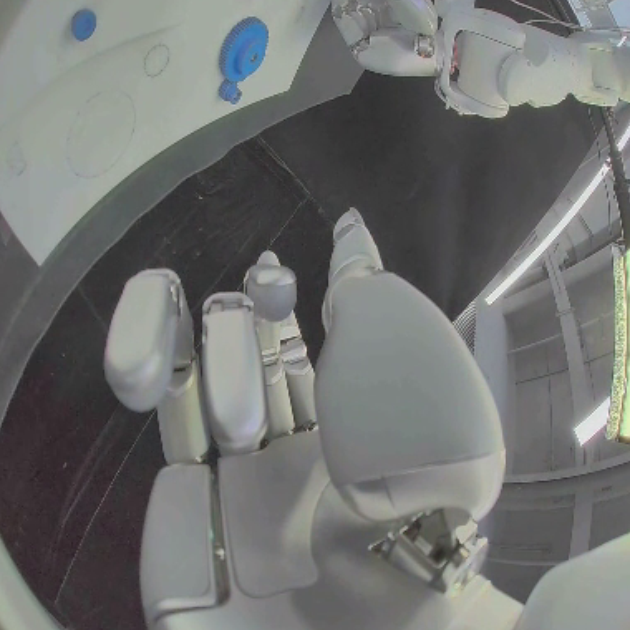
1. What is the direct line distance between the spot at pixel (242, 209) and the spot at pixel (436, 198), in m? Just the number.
0.830
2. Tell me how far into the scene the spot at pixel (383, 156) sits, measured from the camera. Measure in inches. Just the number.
31.7
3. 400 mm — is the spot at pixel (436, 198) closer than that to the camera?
No.
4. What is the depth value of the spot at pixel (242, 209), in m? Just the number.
0.796
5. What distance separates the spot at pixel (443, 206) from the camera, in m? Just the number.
0.864
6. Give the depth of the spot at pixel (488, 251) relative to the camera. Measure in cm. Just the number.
92.0
